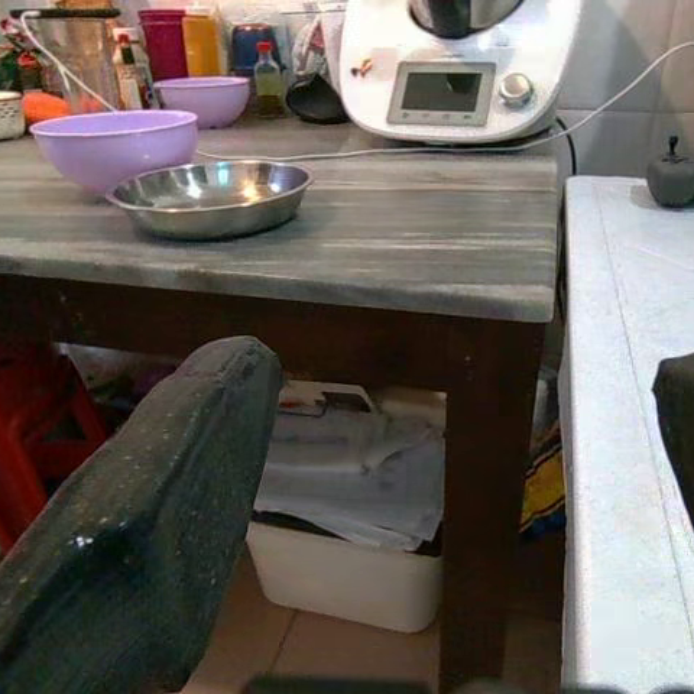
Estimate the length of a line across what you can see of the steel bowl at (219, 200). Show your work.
Real size ≈ 13.2 cm
Edge pixels: (124, 210), (304, 192)
Size in pixels = √((304 - 124)² + (210 - 192)²) = 181 px
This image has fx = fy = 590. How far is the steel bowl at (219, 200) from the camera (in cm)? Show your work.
Depth = focal length × real size / size in pixels = 590 × 13.2 / 181 = 43.0 cm
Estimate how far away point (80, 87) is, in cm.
80.9
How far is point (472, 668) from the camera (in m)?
0.595
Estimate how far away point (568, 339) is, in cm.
31.8
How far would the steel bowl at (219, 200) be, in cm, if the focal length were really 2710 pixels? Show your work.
Depth = focal length × real size / size in pixels = 2710 × 13.2 / 181 = 197.6 cm
